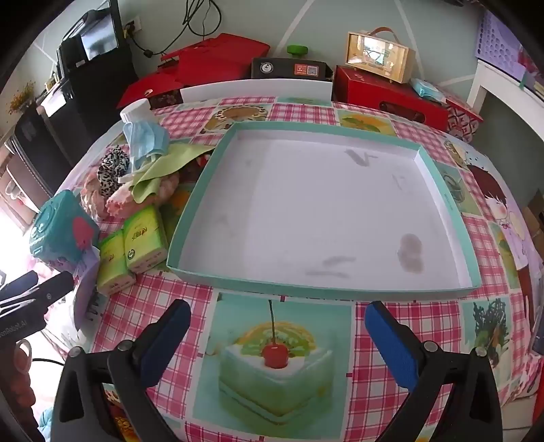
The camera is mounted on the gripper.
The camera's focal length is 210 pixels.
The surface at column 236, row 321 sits 159 mm from the camera.
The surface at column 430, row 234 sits 190 mm from the camera.
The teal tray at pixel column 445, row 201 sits 193 mm from the camera.
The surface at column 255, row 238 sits 196 mm from the camera.
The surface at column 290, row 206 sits 215 mm from the camera.
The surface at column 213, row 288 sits 176 mm from the camera.
